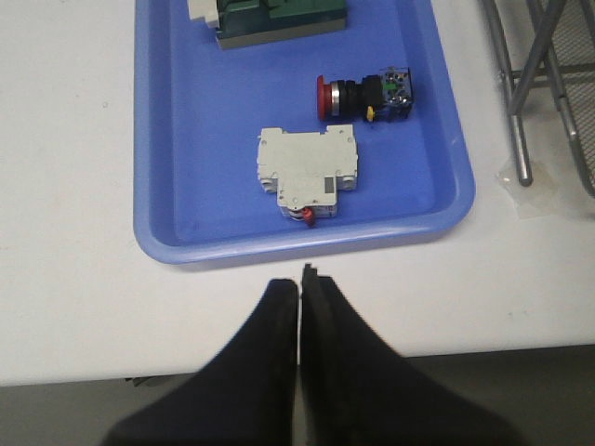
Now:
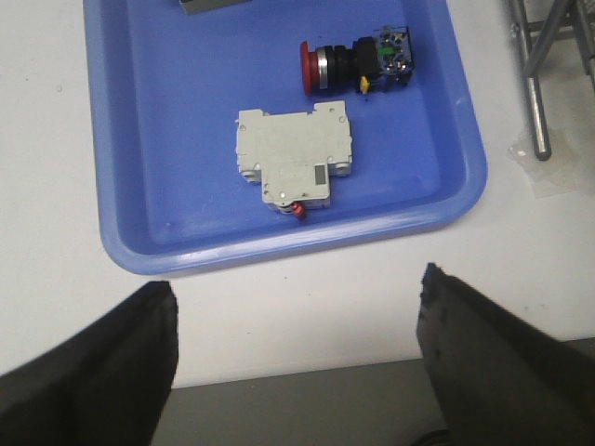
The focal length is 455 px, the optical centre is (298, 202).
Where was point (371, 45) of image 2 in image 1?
[377, 82]
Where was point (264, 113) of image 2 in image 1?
[283, 131]
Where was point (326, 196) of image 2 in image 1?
[334, 203]
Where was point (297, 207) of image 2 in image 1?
[308, 212]
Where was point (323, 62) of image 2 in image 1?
[335, 93]
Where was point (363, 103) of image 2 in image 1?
[369, 130]
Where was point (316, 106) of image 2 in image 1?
[328, 128]
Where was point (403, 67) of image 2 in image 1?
[404, 100]
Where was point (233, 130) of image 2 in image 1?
[255, 146]
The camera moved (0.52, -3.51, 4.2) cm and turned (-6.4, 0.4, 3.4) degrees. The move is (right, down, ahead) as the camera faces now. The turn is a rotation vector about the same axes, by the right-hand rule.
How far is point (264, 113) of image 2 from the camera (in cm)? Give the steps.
Match in image 1: (283, 131)
Lens distortion: small
Without the rotation = (283, 131) rotated by (6.4, -0.4, -3.4) degrees = (274, 79)
Shift in y = 79 - 113 = -34 px
Pixels from centre = 79 - 202 = -123 px
Depth = (focal length * move down - pixels from centre * move ahead) / shift = (455 * (-3.51) - (-123) * 4.2) / (-34) = (-1597.05 - (-516.6)) / (-34) = -1080.45 / (-34) = 31.8 cm
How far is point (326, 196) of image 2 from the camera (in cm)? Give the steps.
Match in image 1: (334, 203)
Lens distortion: small
Without the rotation = (334, 203) rotated by (6.4, -0.4, -3.4) degrees = (330, 150)
Shift in y = 150 - 196 = -46 px
Pixels from centre = 150 - 202 = -52 px
Depth = (focal length * move down - pixels from centre * move ahead) / shift = (455 * (-3.51) - (-52) * 4.2) / (-46) = (-1597.05 - (-218.4)) / (-46) = -1378.65 / (-46) = 30.0 cm
